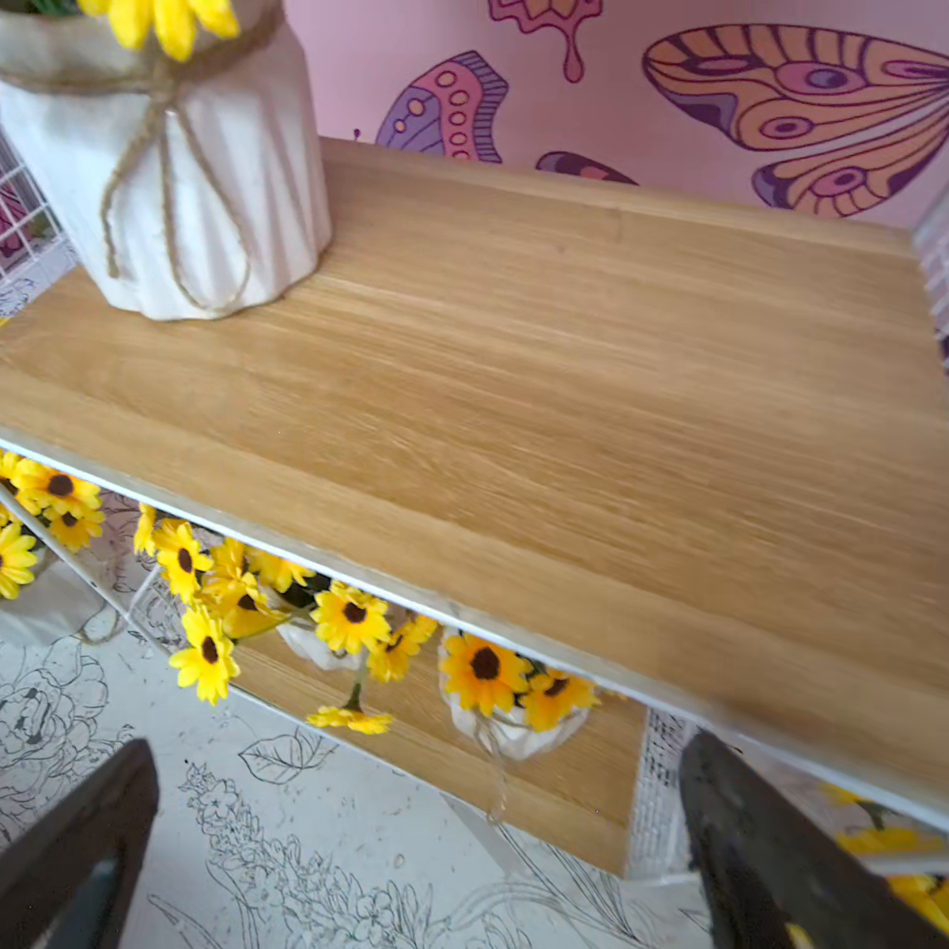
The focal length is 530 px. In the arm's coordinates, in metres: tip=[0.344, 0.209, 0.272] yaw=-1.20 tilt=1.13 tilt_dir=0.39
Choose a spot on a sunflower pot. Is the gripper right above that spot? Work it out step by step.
Sunflower pot: at (237, 195)
Going straight down, the gripper lands at: (437, 870)
Offset right in the picture ≈ -0.055 m
Offset up in the picture ≈ 0.137 m
Picture right, in the arm's axes = (cos(yaw), sin(yaw)) = (cos(-1.20), sin(-1.20)) = (0.362, -0.932)
Picture up, in the arm's axes = (-sin(yaw), cos(yaw)) = (0.932, 0.362)
Move = offset right × picture right + offset up × picture up = -0.055 × (0.362, -0.932) + 0.137 × (0.932, 0.362) = (0.108, 0.101) m
Goal = tip + move = (0.344, 0.209) + (0.108, 0.101) = (0.452, 0.310) m
Distance to move = √(0.108² + 0.101²) = 0.148 m
Lined up (within 0.02 m)? 0.148 ≥ 0.02, so no
